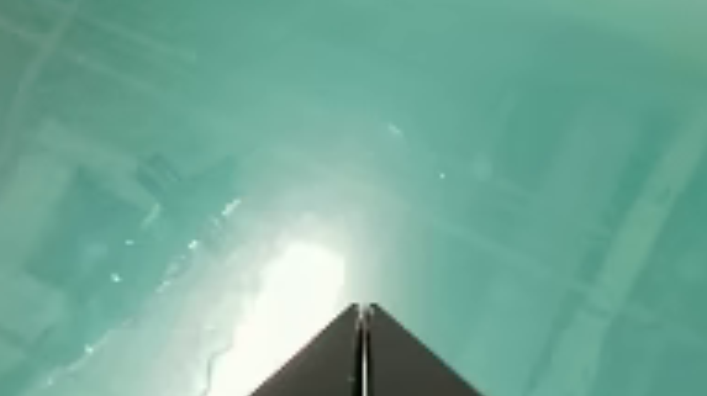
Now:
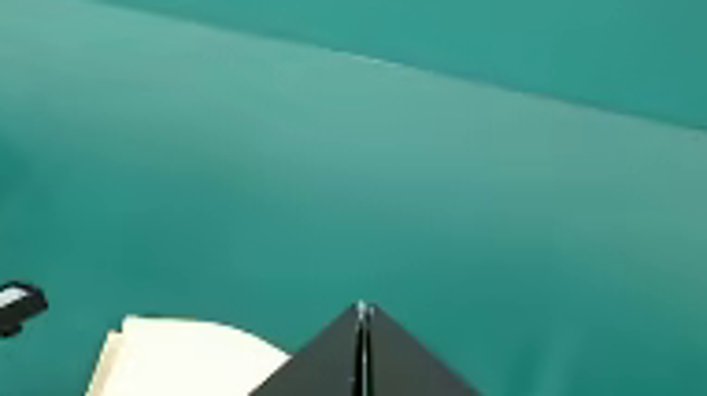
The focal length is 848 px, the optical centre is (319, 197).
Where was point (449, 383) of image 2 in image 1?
on the gripper
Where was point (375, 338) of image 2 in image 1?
on the gripper
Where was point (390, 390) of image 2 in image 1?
on the gripper
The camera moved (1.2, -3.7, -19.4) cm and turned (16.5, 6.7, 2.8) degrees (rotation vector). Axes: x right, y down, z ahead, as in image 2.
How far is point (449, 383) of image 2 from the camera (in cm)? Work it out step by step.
Same point in image 1: it moves with the camera, so can't triangulate
Depth by eye: about 12.7 cm
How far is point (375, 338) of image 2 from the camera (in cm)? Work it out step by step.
Same point in image 1: it moves with the camera, so can't triangulate
Depth by eye: about 15.2 cm
